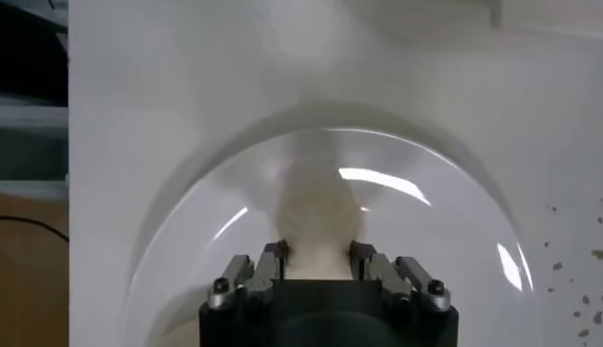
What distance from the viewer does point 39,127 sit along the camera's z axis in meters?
0.726

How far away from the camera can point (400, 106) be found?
0.884 ft

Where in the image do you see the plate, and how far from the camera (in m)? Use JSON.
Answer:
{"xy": [447, 246], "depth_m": 0.263}

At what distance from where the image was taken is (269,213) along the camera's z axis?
248 mm

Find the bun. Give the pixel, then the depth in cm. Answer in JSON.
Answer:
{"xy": [317, 212], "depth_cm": 25.3}

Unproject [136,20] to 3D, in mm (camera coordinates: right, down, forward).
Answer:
(-129, -120, 252)

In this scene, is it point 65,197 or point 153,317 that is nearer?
point 153,317

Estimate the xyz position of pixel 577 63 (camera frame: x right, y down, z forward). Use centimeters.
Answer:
(24.4, -9.7, 28.2)

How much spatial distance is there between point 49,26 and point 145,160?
651mm

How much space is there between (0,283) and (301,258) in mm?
1179

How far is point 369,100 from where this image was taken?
26.7cm

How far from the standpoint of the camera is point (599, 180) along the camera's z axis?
0.937 feet

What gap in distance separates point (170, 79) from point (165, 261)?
0.139 metres

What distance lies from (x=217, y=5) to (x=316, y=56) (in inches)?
3.49

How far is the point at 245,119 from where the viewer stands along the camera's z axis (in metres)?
0.259

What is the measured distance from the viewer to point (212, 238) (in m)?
0.242

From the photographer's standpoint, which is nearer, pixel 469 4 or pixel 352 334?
pixel 352 334

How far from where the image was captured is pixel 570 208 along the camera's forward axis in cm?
28.4
